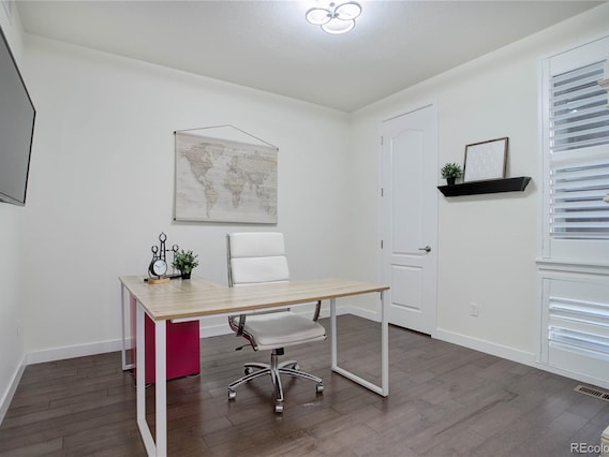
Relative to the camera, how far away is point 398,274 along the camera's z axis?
416cm

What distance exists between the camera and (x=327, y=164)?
15.4 ft

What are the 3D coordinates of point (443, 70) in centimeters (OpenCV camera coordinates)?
(146, -167, 361)

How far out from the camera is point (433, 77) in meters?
3.76

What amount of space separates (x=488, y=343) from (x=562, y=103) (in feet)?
7.15

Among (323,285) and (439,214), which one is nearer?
(323,285)

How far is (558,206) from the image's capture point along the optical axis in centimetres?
279

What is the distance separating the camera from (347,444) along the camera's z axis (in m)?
1.82

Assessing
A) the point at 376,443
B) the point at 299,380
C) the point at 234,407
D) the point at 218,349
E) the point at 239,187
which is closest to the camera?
the point at 376,443

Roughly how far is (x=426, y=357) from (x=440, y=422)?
1108mm

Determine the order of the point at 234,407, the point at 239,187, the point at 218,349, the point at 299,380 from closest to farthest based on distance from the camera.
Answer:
the point at 234,407
the point at 299,380
the point at 218,349
the point at 239,187

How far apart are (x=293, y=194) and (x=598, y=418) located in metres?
3.39

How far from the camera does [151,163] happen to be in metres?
3.39

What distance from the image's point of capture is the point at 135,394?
2362mm

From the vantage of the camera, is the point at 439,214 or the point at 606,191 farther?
the point at 439,214

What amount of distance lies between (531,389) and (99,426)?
114 inches

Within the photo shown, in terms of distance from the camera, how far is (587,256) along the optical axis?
263cm

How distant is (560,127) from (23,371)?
475 centimetres

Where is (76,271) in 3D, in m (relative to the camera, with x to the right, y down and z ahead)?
(-2.07, 0.39, 3.02)

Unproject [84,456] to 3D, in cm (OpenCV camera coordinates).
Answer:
(-111, 115, 168)

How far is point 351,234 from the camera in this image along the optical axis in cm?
485

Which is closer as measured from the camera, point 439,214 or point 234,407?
point 234,407

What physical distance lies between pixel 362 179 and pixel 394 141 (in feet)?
2.25
